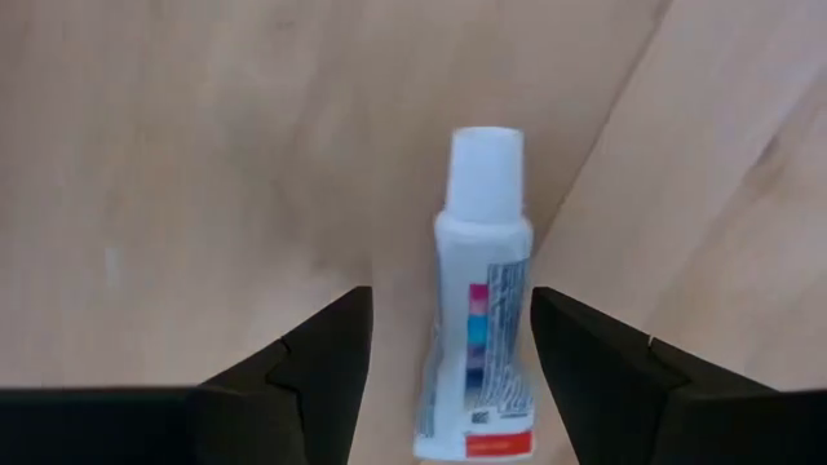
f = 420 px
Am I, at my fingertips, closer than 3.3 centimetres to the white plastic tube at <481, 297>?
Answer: yes
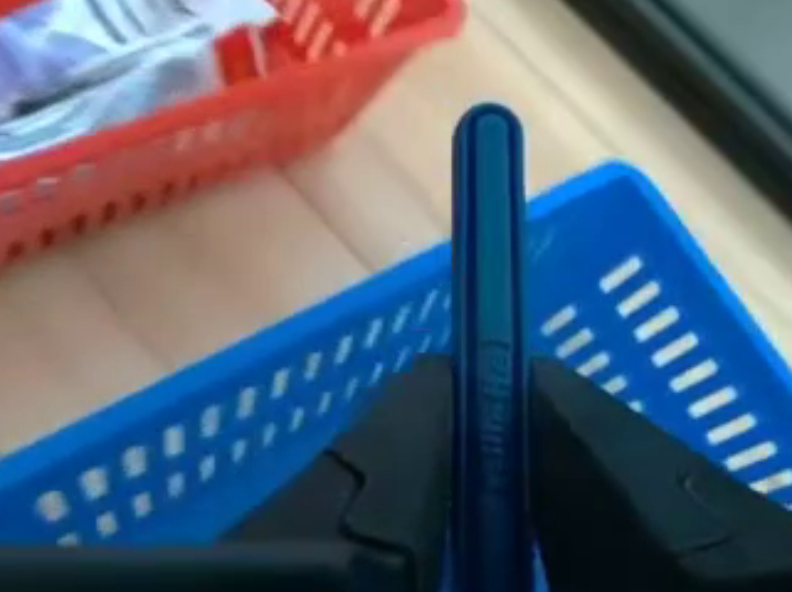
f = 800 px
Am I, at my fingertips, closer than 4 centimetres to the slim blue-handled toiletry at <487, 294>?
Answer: yes
